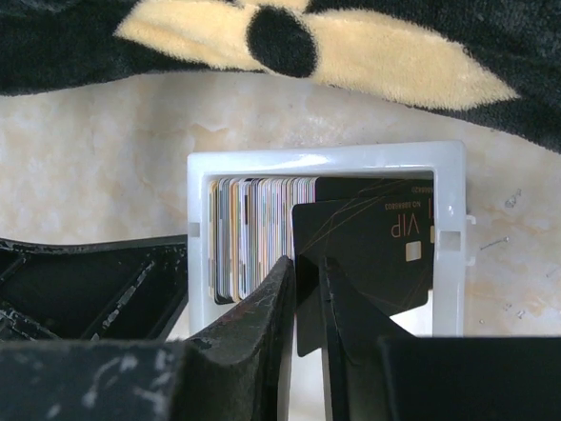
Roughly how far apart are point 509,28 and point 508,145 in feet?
0.346

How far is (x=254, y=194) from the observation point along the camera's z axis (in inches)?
6.65

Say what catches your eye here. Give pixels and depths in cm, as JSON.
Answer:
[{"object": "pale plastic box", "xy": [326, 157], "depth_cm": 16.2}, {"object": "black card marked VIP", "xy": [374, 247], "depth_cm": 15.7}]

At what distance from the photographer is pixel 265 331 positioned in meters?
0.082

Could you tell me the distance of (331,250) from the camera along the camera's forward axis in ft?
0.479

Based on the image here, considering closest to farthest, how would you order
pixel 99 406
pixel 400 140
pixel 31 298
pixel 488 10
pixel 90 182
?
pixel 99 406 → pixel 488 10 → pixel 31 298 → pixel 400 140 → pixel 90 182

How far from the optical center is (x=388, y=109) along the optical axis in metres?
0.222

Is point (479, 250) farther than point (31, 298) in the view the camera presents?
Yes

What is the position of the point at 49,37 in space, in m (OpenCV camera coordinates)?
(-0.112, -0.084, 0.209)

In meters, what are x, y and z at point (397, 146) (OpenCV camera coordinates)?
(0.043, -0.024, 0.149)

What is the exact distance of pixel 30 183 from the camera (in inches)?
14.78

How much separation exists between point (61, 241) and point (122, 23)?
0.750ft

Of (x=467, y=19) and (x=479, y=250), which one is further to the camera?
(x=479, y=250)

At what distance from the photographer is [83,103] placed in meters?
0.340

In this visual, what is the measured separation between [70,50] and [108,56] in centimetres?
2.2

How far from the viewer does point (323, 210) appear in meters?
0.146

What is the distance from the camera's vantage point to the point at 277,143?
25.8 centimetres

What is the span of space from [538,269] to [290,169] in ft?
0.435
